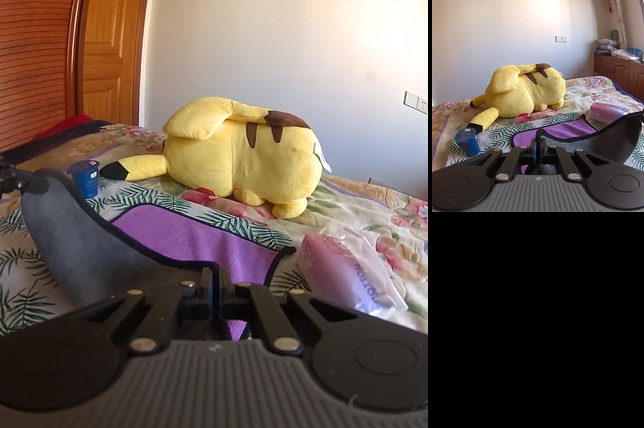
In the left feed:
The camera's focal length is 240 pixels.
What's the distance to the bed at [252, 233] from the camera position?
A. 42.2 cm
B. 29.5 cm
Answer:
A
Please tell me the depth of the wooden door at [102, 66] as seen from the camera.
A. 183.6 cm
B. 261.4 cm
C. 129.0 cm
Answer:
C
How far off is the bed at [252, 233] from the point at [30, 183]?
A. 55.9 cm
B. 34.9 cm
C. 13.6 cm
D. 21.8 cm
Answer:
B
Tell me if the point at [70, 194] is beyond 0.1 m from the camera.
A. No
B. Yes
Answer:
B
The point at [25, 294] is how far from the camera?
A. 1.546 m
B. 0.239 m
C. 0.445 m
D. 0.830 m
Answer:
B
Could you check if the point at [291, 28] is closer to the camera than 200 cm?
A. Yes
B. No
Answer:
A
